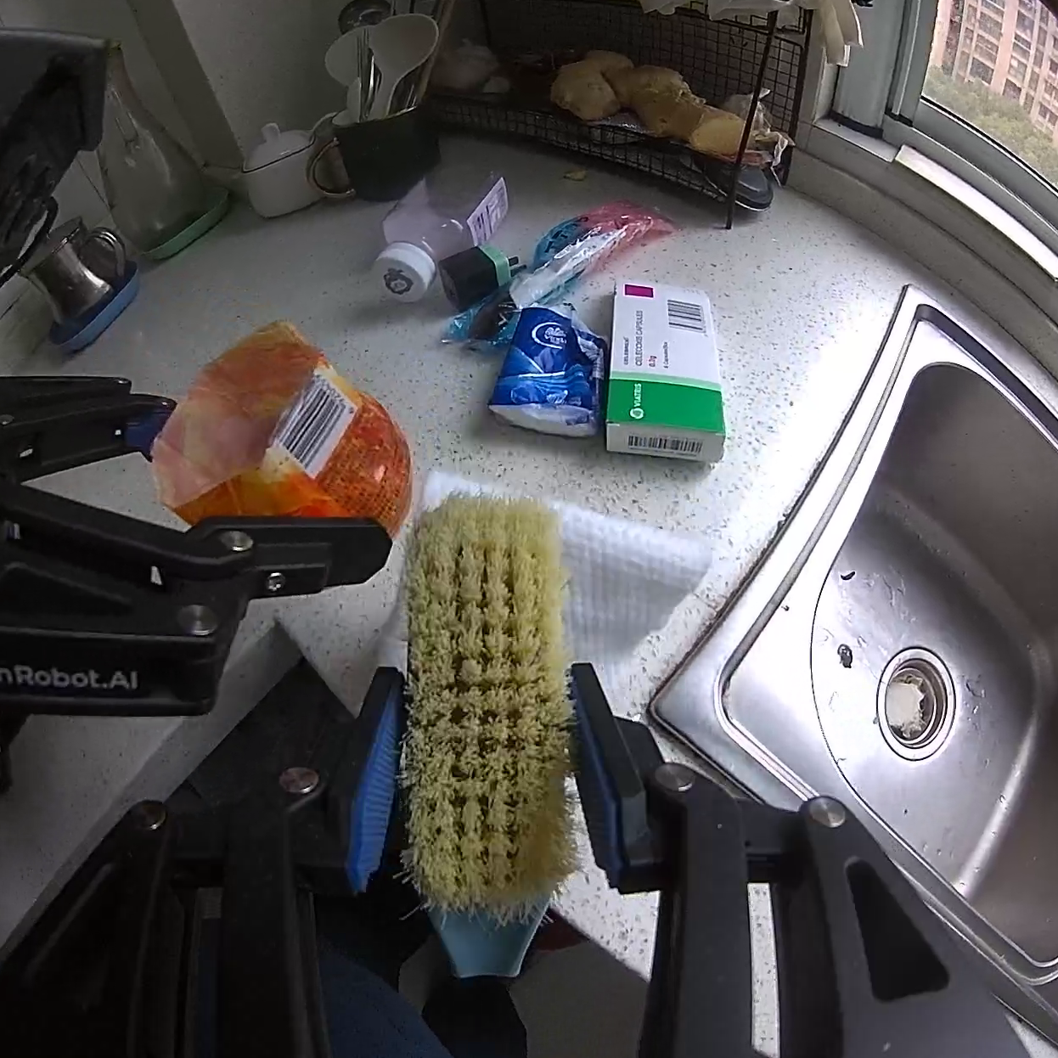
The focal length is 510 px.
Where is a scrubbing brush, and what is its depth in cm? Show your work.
Location: (486, 674)
Endpoints: (407, 710), (569, 707)
Apparent size = sqrt((569 - 407)**2 + (710 - 707)**2) = 162 px
Real size ~ 3.2 cm
Distance from the camera = focal length * real size / apparent size = 510 * 3.2 / 162 = 10.1 cm
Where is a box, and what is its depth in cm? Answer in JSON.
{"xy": [665, 368], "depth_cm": 23.1}
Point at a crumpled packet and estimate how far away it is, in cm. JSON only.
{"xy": [550, 373], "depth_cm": 24.4}
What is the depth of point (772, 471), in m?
0.231
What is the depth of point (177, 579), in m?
0.086
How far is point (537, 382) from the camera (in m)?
0.242
